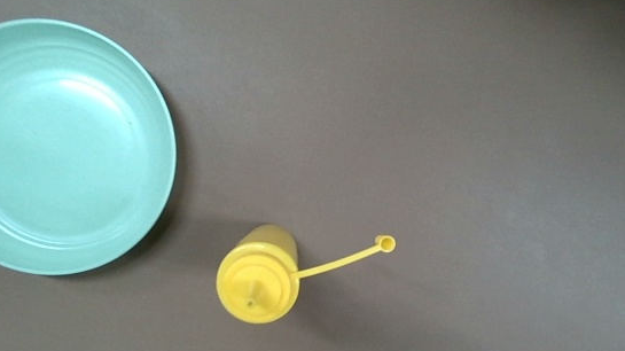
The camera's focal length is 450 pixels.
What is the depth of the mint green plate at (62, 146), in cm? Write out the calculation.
Physical size: about 19.7 cm
Edges: (62, 22), (62, 273)
Size in the image = 273 - 22 = 251 px
Distance = focal length * physical size / size in the image = 450 * 19.7 / 251 = 35.3 cm
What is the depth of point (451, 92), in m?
0.394
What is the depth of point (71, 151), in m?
0.369
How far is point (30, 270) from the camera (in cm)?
35.3
